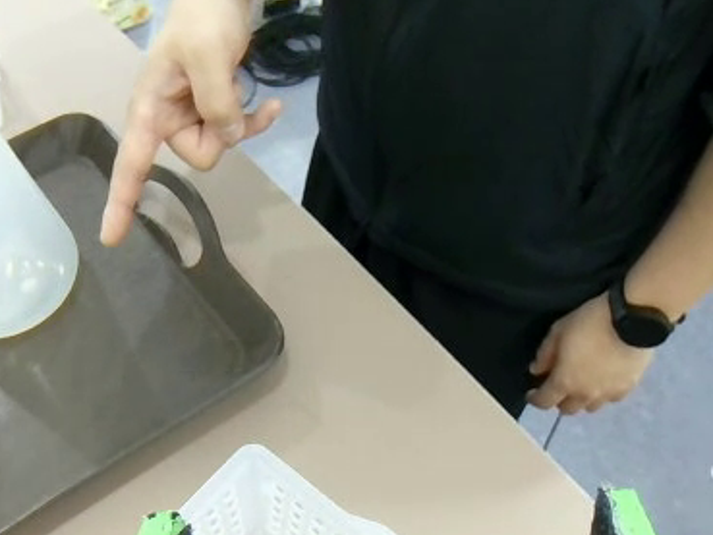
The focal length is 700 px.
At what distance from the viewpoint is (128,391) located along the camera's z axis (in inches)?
15.71

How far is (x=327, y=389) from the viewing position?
1.368 feet

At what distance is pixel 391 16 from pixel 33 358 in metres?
0.326

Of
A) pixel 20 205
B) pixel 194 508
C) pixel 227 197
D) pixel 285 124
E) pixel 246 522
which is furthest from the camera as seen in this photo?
pixel 285 124

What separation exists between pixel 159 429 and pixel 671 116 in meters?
0.366

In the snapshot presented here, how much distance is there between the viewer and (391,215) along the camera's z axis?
22.50 inches

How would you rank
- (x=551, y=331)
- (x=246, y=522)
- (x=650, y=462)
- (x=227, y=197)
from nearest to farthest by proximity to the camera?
(x=246, y=522) → (x=227, y=197) → (x=551, y=331) → (x=650, y=462)

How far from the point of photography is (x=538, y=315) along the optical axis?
0.583m

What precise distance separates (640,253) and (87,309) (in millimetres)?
412

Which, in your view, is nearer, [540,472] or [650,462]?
[540,472]

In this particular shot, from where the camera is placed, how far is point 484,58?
16.95 inches

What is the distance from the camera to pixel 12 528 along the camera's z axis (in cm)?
32.6

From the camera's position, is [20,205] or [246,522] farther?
[20,205]

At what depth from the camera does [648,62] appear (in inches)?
15.04

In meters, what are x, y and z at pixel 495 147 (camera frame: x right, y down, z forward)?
(0.094, -0.083, 0.468)

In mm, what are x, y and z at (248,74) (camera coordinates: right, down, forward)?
(-332, -599, 2092)

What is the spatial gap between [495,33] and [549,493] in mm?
282

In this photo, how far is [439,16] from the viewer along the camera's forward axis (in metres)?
0.430

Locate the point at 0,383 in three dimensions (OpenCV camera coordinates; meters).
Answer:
(-0.221, 0.066, 0.391)

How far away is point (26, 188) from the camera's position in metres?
0.378

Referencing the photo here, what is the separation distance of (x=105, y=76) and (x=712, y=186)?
0.512 meters

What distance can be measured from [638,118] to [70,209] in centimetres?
39.8

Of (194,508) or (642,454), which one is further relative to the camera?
(642,454)
